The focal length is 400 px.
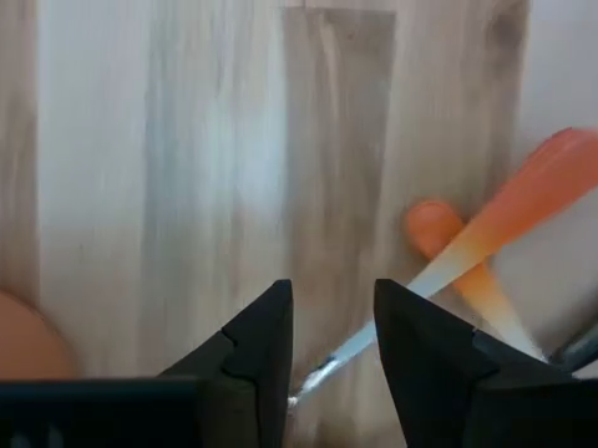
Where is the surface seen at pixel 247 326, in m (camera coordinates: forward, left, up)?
(0.075, 0.010, -0.019)

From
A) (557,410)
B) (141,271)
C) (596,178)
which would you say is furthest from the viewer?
(141,271)

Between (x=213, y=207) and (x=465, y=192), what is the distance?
8.8 cm

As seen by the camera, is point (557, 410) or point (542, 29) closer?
point (557, 410)

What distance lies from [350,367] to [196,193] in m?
0.086

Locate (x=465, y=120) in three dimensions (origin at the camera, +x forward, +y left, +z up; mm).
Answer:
(136, -56, 35)

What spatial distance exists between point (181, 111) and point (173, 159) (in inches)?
0.68

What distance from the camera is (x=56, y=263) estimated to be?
0.151 meters

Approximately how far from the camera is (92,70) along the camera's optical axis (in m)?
0.141

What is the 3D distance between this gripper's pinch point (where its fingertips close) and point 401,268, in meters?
0.044

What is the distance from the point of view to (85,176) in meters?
0.146

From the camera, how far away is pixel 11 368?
0.129 meters

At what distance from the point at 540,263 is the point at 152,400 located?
144 mm

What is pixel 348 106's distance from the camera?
0.138 m

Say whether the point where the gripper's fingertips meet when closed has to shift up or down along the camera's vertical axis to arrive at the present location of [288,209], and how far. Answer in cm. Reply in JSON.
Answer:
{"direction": "up", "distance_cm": 2.5}

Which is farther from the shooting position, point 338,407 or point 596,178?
point 338,407

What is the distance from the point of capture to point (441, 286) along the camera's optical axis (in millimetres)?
134

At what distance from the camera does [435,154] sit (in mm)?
138

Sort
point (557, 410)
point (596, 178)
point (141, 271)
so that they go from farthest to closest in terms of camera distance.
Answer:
point (141, 271), point (596, 178), point (557, 410)

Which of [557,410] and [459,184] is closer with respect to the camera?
[557,410]

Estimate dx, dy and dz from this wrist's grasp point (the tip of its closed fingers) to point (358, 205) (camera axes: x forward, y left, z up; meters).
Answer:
(0.033, -0.011, 0.026)

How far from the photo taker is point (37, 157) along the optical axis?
0.146 m

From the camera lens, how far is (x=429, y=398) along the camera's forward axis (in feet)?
0.238

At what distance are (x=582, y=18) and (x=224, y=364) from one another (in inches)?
5.96

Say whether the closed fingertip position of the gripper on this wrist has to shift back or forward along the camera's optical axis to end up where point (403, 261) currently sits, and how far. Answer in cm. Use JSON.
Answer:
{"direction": "forward", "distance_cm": 3.4}

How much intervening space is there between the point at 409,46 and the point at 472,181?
0.164 ft

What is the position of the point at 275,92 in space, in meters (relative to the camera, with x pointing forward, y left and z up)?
(0.139, 0.008, 0.045)
